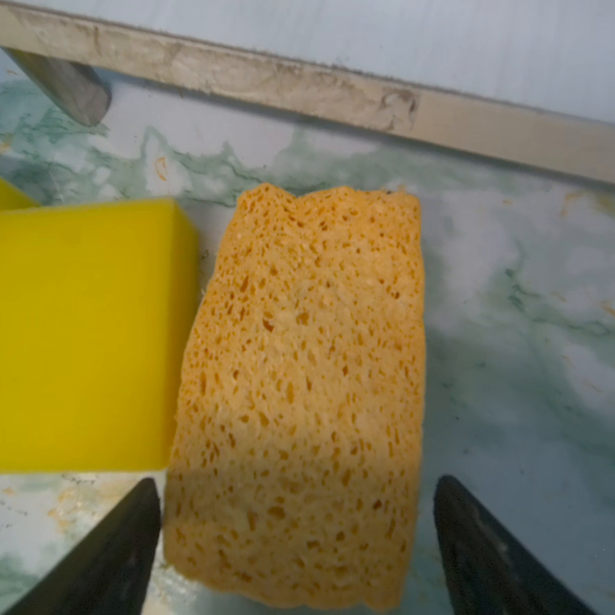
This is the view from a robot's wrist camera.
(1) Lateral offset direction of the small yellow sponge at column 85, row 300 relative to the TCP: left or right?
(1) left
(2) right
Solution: 1
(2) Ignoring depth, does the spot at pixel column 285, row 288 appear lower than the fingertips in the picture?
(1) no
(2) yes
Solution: 1
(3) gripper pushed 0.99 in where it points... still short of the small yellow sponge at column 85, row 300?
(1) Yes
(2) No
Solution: 1
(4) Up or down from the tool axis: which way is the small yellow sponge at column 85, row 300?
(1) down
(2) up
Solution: 2
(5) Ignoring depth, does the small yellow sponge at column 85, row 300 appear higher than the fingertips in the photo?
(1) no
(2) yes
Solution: 2
